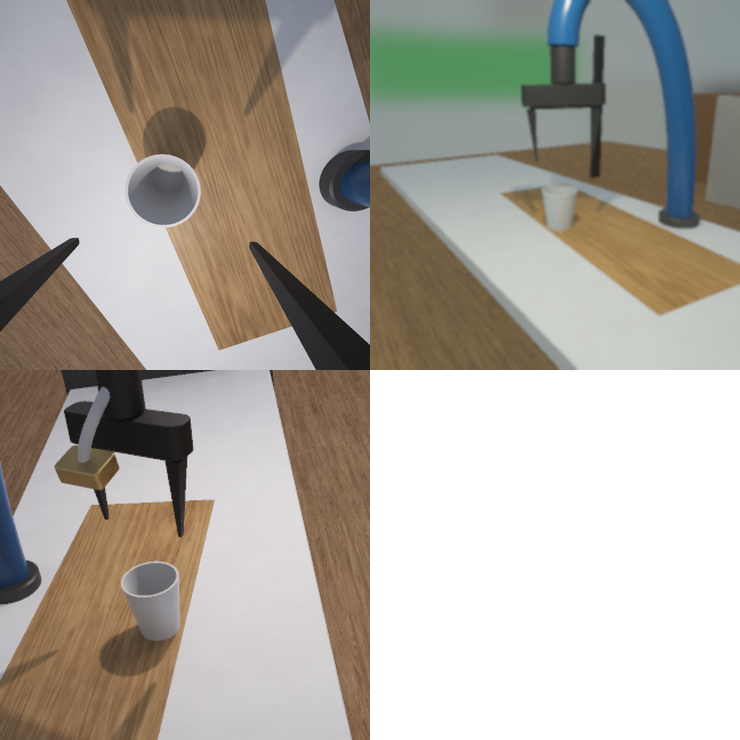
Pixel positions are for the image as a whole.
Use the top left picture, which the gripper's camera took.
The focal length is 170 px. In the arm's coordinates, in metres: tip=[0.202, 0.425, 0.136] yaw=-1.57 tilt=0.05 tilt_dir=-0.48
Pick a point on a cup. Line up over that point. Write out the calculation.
Cup: at (163, 191)
Spot straight below the gripper: (172, 189)
Error right in the image ~ -0.015 m
Error up in the image ~ -0.002 m
Image right, in the arm's axes = (cos(yaw), sin(yaw)) = (cos(-1.57), sin(-1.57)) = (0.001, -1.000)
Image up, in the arm's axes = (-sin(yaw), cos(yaw)) = (1.000, 0.001)
Move = error right * image right + error up * image up = -0.015 * (0.001, -1.000) + (-0.002) * (1.000, 0.001) = (-0.002, 0.015) m
Target = tip + move = (0.202, 0.425) + (-0.002, 0.015) = (0.200, 0.440) m
Length of the move = sqrt((-0.002)**2 + 0.015**2) = 0.015 m
Lined up before the move (within 0.02 m)? 0.015 < 0.02, so yes
